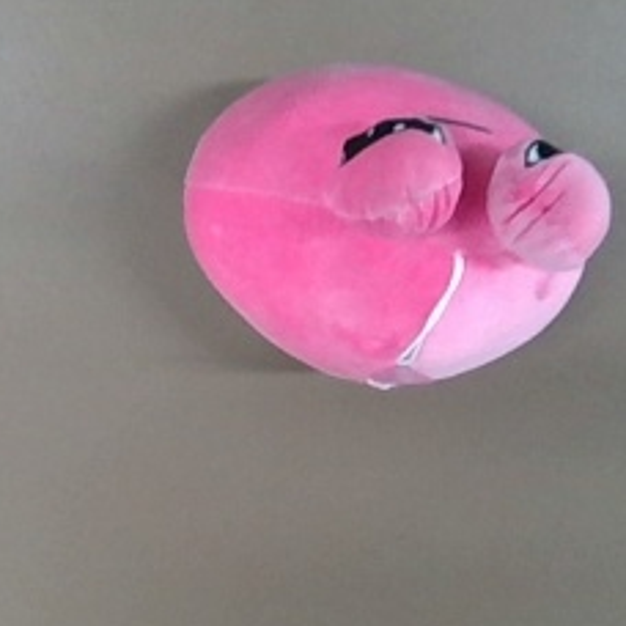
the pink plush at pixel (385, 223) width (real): 18 centimeters
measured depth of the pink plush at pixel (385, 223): 40 centimeters
